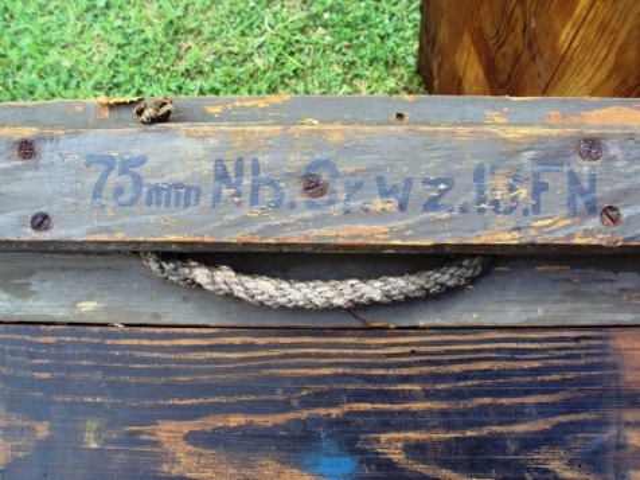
From the viewpoint of this photo, the braided rope at x=316, y=288 is 473 mm away.
